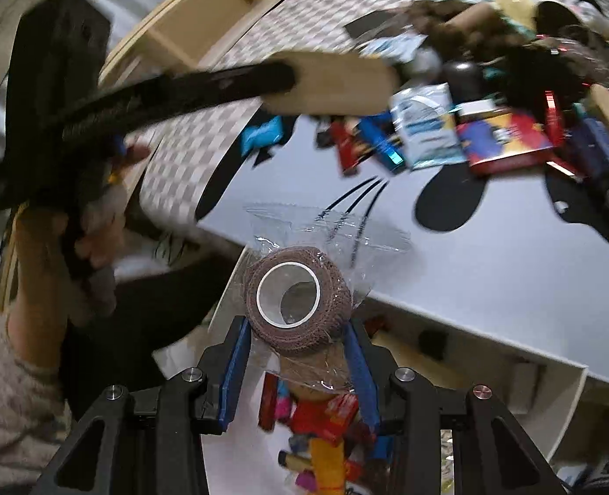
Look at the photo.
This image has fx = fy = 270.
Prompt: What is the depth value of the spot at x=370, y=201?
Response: 25.5 cm.

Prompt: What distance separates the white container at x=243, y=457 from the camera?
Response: 26.4 cm.

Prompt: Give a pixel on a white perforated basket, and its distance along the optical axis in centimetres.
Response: No white perforated basket in view.

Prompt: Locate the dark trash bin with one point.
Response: Dark trash bin not found.

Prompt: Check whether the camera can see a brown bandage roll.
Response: Yes.

